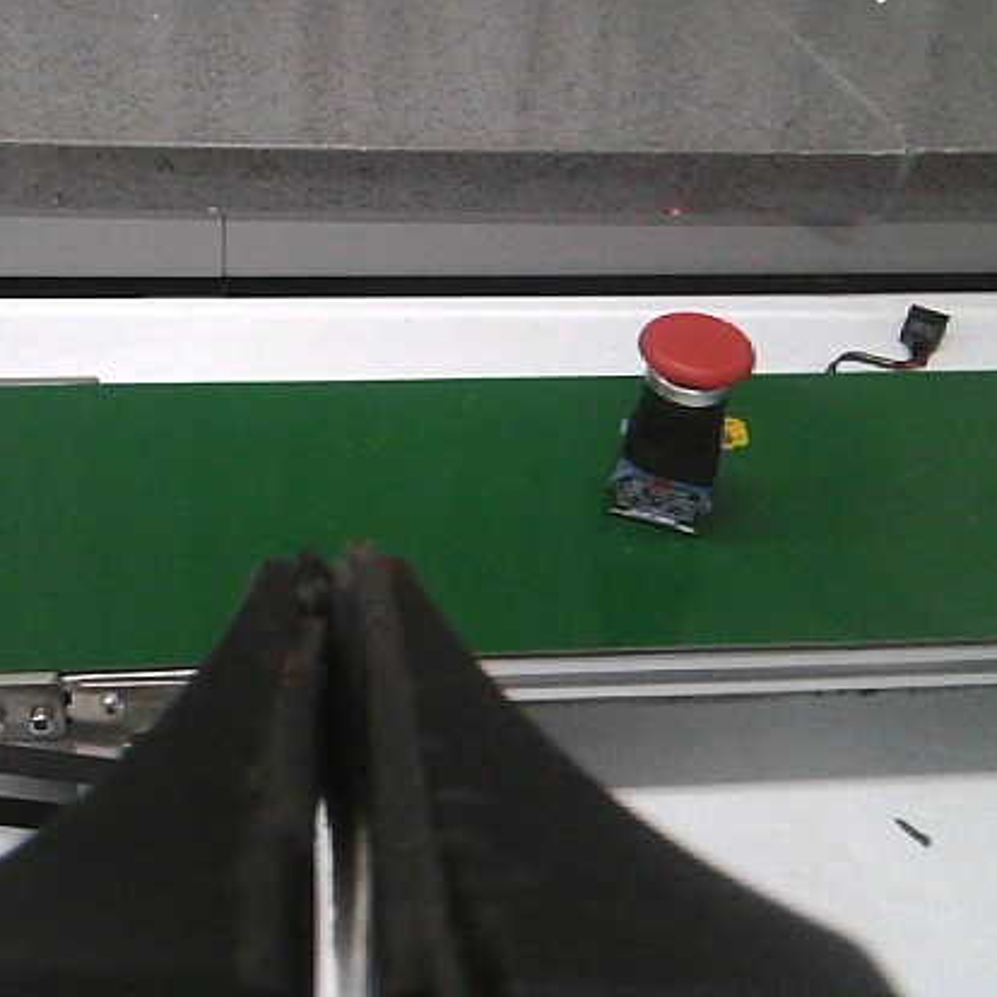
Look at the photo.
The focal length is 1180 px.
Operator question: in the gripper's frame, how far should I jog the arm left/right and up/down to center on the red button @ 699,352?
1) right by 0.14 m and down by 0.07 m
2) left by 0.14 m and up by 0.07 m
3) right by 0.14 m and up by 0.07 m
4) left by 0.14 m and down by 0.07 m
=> 1
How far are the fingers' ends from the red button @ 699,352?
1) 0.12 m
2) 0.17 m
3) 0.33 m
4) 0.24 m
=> 3
